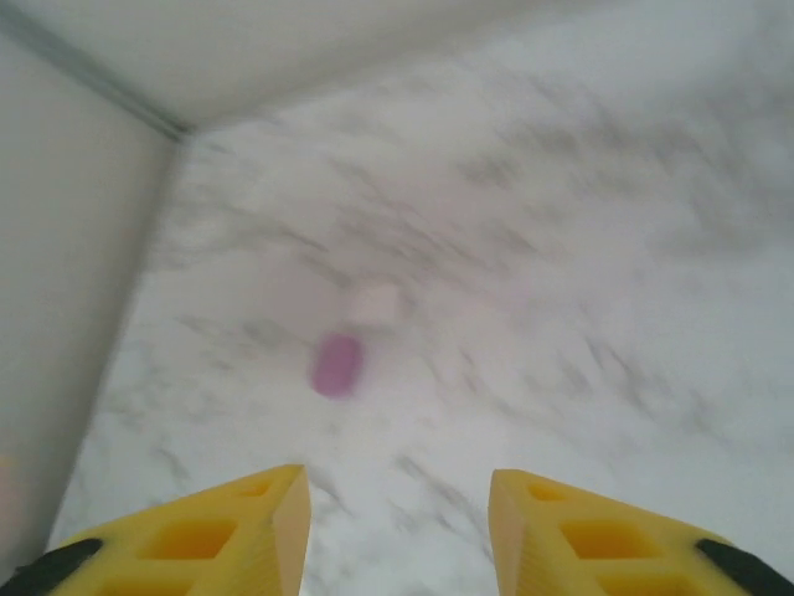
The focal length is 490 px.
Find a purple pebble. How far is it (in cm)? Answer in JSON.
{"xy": [340, 354], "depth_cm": 45.1}
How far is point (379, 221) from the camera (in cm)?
51.3
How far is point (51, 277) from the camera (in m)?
0.726
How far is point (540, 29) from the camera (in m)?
0.477
